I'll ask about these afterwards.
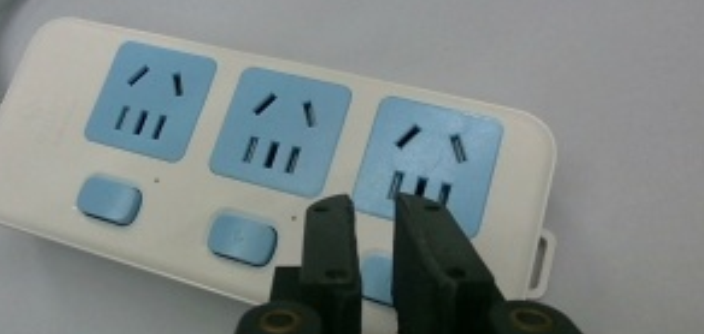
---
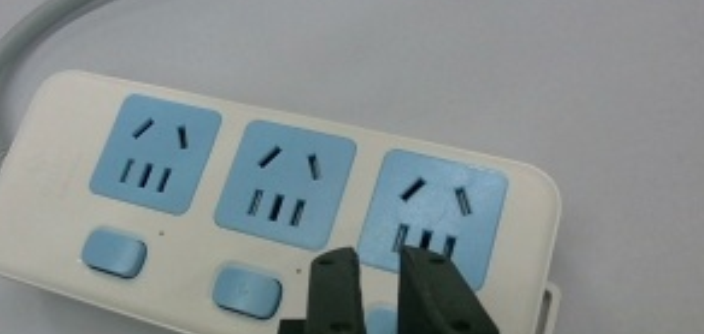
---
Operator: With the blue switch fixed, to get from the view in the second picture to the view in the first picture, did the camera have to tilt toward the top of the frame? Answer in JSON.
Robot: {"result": "no"}
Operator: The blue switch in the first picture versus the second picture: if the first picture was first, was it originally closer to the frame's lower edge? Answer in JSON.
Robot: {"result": "no"}
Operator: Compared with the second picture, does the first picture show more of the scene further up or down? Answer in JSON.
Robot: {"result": "down"}
